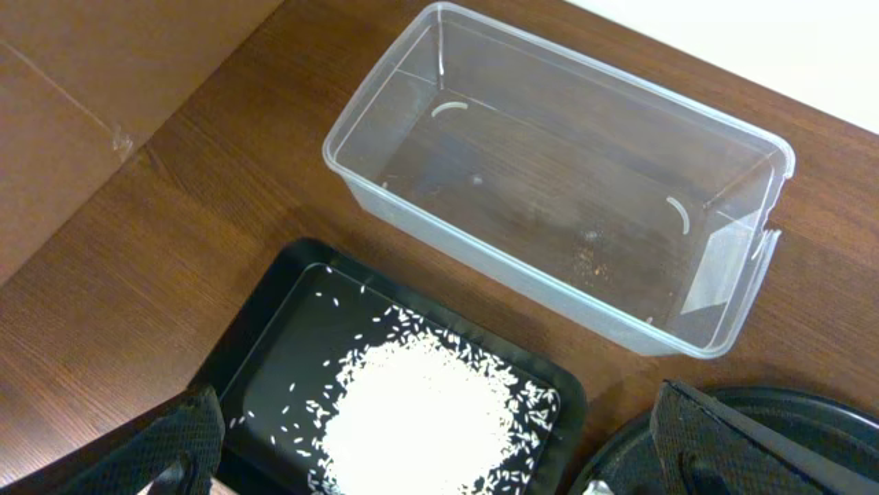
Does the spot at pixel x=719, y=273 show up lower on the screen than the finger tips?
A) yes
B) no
B

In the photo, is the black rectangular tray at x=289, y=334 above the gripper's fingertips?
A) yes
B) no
A

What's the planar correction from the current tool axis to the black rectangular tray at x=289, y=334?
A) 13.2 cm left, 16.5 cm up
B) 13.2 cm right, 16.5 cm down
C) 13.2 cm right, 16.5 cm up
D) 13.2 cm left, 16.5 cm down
D

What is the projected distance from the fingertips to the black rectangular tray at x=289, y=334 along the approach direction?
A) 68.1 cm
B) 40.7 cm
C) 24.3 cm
C

